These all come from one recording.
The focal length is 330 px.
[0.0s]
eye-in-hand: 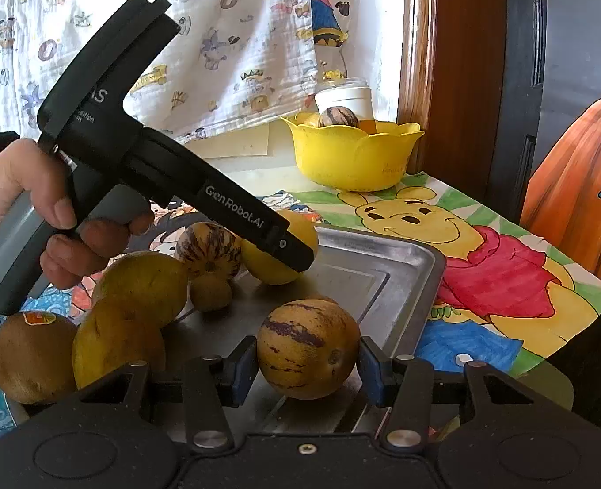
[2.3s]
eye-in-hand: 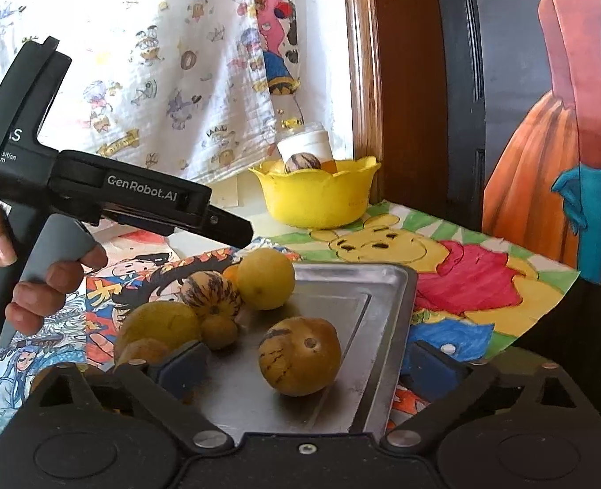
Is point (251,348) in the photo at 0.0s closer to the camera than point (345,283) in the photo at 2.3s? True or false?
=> true
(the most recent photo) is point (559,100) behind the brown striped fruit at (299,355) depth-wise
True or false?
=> true
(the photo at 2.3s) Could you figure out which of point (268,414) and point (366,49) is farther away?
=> point (366,49)
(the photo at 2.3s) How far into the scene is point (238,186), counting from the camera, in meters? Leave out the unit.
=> 0.619
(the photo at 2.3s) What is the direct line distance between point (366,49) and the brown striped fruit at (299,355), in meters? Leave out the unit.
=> 0.576
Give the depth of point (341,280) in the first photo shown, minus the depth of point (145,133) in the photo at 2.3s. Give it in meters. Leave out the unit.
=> -0.203
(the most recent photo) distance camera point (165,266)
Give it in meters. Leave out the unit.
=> 0.426
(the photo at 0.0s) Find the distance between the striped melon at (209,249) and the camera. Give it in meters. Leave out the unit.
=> 0.237
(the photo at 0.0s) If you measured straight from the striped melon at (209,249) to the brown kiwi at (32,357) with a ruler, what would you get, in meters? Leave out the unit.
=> 0.146
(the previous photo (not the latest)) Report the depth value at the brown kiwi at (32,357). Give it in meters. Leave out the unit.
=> 0.120
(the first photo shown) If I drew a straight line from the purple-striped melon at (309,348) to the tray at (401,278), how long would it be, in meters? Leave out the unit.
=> 0.159
